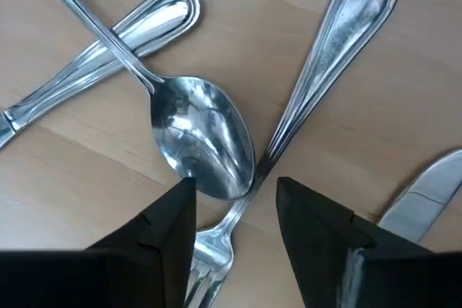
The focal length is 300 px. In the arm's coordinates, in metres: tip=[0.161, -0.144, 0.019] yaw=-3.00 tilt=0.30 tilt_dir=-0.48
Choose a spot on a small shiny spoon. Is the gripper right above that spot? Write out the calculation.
Small shiny spoon: at (199, 129)
Spot straight below the gripper: (243, 185)
Gap right in the picture ≈ -0.018 m
Gap up in the picture ≈ 0.023 m
Picture right, in the arm's axes = (cos(yaw), sin(yaw)) = (cos(-3.00), sin(-3.00)) = (-0.990, -0.141)
Picture up, in the arm's axes = (-sin(yaw), cos(yaw)) = (0.141, -0.990)
Move = gap right × picture right + gap up × picture up = -0.018 × (-0.990, -0.141) + 0.023 × (0.141, -0.990) = (0.021, -0.020) m
Target = tip + move = (0.161, -0.144) + (0.021, -0.020) = (0.182, -0.164) m
Length of the move = √(0.021² + (-0.020)²) = 0.029 m
Lined up (within 0.02 m)? 0.029 ≥ 0.02, so no
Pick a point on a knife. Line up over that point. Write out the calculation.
Knife: at (415, 209)
Spot straight below the gripper: (243, 185)
Gap right in the picture ≈ 0.069 m
Gap up in the picture ≈ -0.009 m
Picture right, in the arm's axes = (cos(yaw), sin(yaw)) = (cos(-3.00), sin(-3.00)) = (-0.990, -0.141)
Picture up, in the arm's axes = (-sin(yaw), cos(yaw)) = (0.141, -0.990)
Move = gap right × picture right + gap up × picture up = 0.069 × (-0.990, -0.141) + (-0.009) × (0.141, -0.990) = (-0.070, -0.001) m
Target = tip + move = (0.161, -0.144) + (-0.070, -0.001) = (0.091, -0.145) m
Length of the move = √((-0.070)² + (-0.001)²) = 0.070 m
Lined up before the move (within 0.02 m)? 0.070 ≥ 0.02, so no
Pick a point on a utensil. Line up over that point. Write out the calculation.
Utensil: at (362, 3)
Spot straight below the gripper: (243, 185)
Gap right in the picture ≈ 0.041 m
Gap up in the picture ≈ 0.070 m
Picture right, in the arm's axes = (cos(yaw), sin(yaw)) = (cos(-3.00), sin(-3.00)) = (-0.990, -0.141)
Picture up, in the arm's axes = (-sin(yaw), cos(yaw)) = (0.141, -0.990)
Move = gap right × picture right + gap up × picture up = 0.041 × (-0.990, -0.141) + 0.070 × (0.141, -0.990) = (-0.031, -0.075) m
Target = tip + move = (0.161, -0.144) + (-0.031, -0.075) = (0.130, -0.219) m
Length of the move = √((-0.031)² + (-0.075)²) = 0.081 m
Lined up before the move (within 0.02 m)? 0.081 ≥ 0.02, so no
